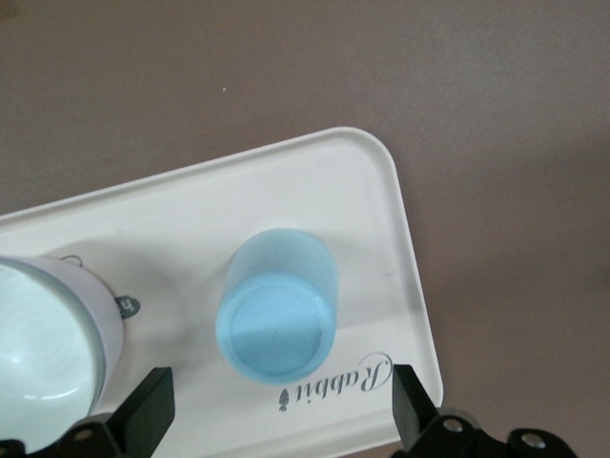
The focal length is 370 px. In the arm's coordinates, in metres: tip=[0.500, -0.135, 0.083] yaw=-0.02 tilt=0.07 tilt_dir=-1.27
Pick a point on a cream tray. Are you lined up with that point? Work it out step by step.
Cream tray: at (400, 239)
Going straight down, the gripper lands at: (285, 363)
Offset right in the picture ≈ 0.075 m
Offset up in the picture ≈ 0.043 m
Picture right, in the arm's axes = (cos(yaw), sin(yaw)) = (cos(-0.02), sin(-0.02)) = (1.000, -0.020)
Picture up, in the arm's axes = (-sin(yaw), cos(yaw)) = (0.020, 1.000)
Move = offset right × picture right + offset up × picture up = 0.075 × (1.000, -0.020) + 0.043 × (0.020, 1.000) = (0.076, 0.041) m
New position = tip + move = (0.500, -0.135) + (0.076, 0.041) = (0.576, -0.094) m
Length of the move = √(0.076² + 0.041²) = 0.086 m
Lined up (within 0.02 m)? 0.086 ≥ 0.02, so no
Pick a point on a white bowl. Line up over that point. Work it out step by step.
White bowl: at (43, 348)
Going straight down, the gripper lands at: (285, 363)
Offset right in the picture ≈ -0.159 m
Offset up in the picture ≈ -0.019 m (measured parallel to the ground, though from here the point appears above the landing spot)
Picture right, in the arm's axes = (cos(yaw), sin(yaw)) = (cos(-0.02), sin(-0.02)) = (1.000, -0.020)
Picture up, in the arm's axes = (-sin(yaw), cos(yaw)) = (0.020, 1.000)
Move = offset right × picture right + offset up × picture up = -0.159 × (1.000, -0.020) + (-0.019) × (0.020, 1.000) = (-0.159, -0.016) m
New position = tip + move = (0.500, -0.135) + (-0.159, -0.016) = (0.341, -0.151) m
Length of the move = √((-0.159)² + (-0.016)²) = 0.160 m
Lined up before the move (within 0.02 m)? 0.160 ≥ 0.02, so no
